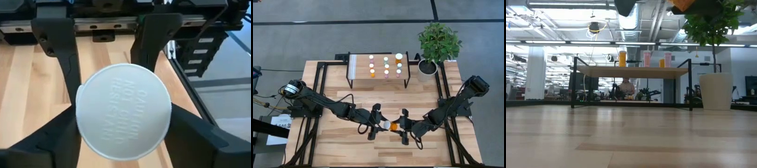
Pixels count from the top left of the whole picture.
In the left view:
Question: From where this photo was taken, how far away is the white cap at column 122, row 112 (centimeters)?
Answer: 9.1 cm.

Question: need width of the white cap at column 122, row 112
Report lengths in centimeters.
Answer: 4.4 cm.

